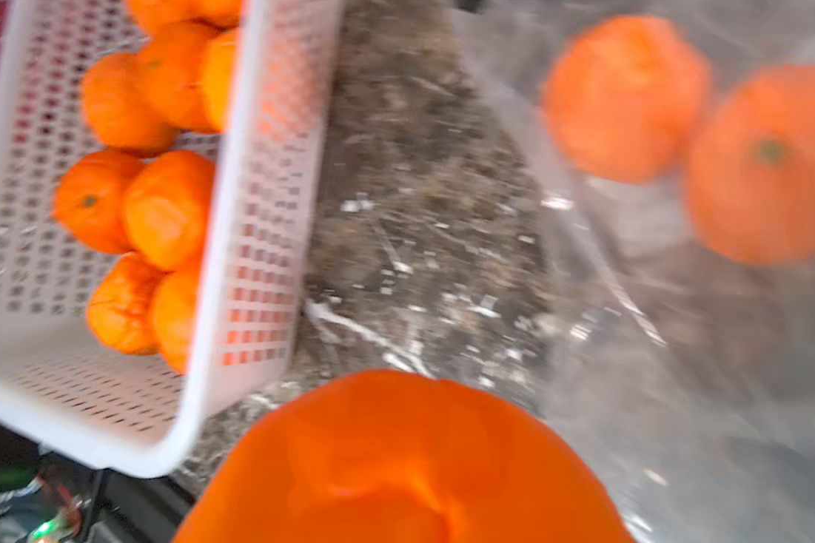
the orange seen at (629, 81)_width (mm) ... 64
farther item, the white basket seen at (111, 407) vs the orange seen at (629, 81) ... white basket
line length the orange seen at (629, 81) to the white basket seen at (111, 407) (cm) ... 31.5
